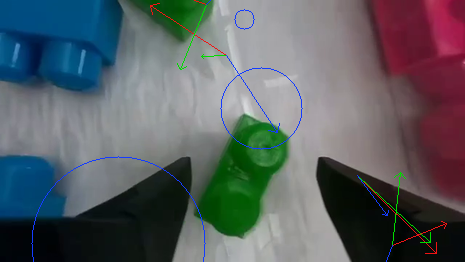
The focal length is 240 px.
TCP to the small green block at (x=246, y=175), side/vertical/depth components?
3 mm left, 8 mm down, 9 mm forward
